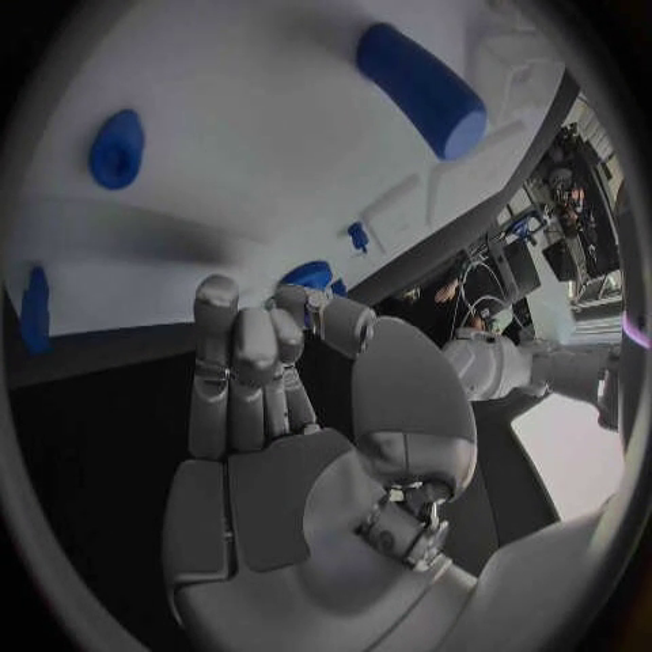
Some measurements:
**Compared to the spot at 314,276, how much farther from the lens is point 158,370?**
19.3 centimetres

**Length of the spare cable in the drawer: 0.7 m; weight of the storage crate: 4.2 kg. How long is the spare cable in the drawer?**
The spare cable in the drawer is 0.7 m long.

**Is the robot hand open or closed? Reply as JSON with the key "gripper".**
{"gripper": "open"}

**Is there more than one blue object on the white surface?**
Yes, there are several blue objects on the white surface.

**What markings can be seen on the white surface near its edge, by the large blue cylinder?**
Faint raised rectangular outlines

